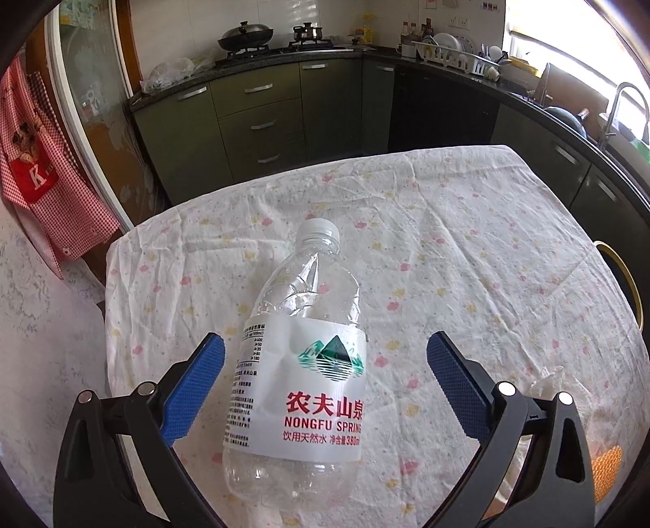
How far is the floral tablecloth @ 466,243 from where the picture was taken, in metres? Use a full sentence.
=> The camera is separated from the floral tablecloth @ 466,243 by 0.216 metres.
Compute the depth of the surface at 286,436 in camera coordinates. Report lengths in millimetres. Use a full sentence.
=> The surface at 286,436 has a depth from the camera of 81 millimetres.
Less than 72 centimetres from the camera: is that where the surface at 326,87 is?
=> No
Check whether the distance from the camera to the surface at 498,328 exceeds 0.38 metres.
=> No
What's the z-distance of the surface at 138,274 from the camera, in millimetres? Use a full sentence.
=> The depth of the surface at 138,274 is 188 millimetres.
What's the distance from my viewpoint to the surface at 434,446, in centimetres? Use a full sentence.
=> Along the camera's viewing axis, the surface at 434,446 is 11.6 centimetres out.
